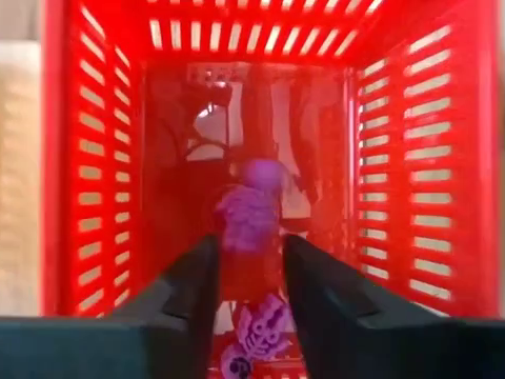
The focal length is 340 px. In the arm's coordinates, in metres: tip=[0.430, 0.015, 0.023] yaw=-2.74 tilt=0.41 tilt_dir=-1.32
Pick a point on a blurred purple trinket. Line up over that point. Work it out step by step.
Blurred purple trinket: at (248, 212)
Spot straight below the gripper: (246, 244)
Gap right in the image ≈ 0.001 m
Gap up in the image ≈ 0.013 m
Image right, in the arm's axes = (cos(yaw), sin(yaw)) = (cos(-2.74), sin(-2.74)) = (-0.920, -0.391)
Image up, in the arm's axes = (-sin(yaw), cos(yaw)) = (0.391, -0.920)
Move = gap right × image right + gap up × image up = 0.001 × (-0.920, -0.391) + 0.013 × (0.391, -0.920) = (0.004, -0.012) m
Target = tip + move = (0.430, 0.015) + (0.004, -0.012) = (0.434, 0.003) m
Length of the move = √(0.004² + (-0.012)²) = 0.013 m
Lined up already (within 0.02 m)? 0.013 < 0.02, so yes
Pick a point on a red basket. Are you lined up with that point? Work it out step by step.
Red basket: at (411, 158)
Spot straight below the gripper: (246, 244)
Gap right in the image ≈ 0.052 m
Gap up in the image ≈ 0.031 m
Image right, in the arm's axes = (cos(yaw), sin(yaw)) = (cos(-2.74), sin(-2.74)) = (-0.920, -0.391)
Image up, in the arm's axes = (-sin(yaw), cos(yaw)) = (0.391, -0.920)
Move = gap right × image right + gap up × image up = 0.052 × (-0.920, -0.391) + 0.031 × (0.391, -0.920) = (-0.036, -0.049) m
Target = tip + move = (0.430, 0.015) + (-0.036, -0.049) = (0.394, -0.034) m
Length of the move = √((-0.036)² + (-0.049)²) = 0.061 m
Lined up (within 0.02 m)? 0.061 ≥ 0.02, so no
